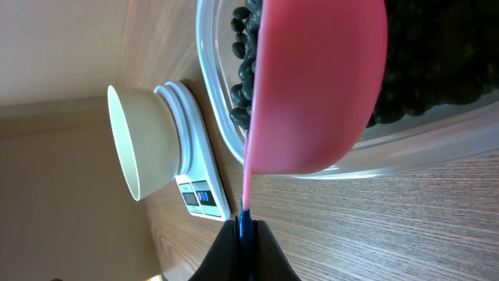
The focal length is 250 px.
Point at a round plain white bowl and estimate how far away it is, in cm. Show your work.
Position in the image: (143, 121)
Edges: (135, 89), (157, 189)
Size in pixels = √((157 − 135)² + (189 − 89)²) = 102 px
True size ≈ 13.4 cm
Depth = focal length × true size / size in pixels = 250 × 13.4 / 102 = 32.8 cm
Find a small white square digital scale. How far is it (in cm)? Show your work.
Position in the image: (198, 179)
Edges: (169, 82), (210, 219)
Size in pixels = √((210 − 169)² + (219 − 82)²) = 143 px
True size ≈ 21.1 cm
Depth = focal length × true size / size in pixels = 250 × 21.1 / 143 = 36.9 cm
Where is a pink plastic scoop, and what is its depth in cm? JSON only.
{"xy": [323, 36], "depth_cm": 6.8}
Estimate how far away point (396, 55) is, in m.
0.10
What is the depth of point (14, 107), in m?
0.89
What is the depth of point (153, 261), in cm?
103.9
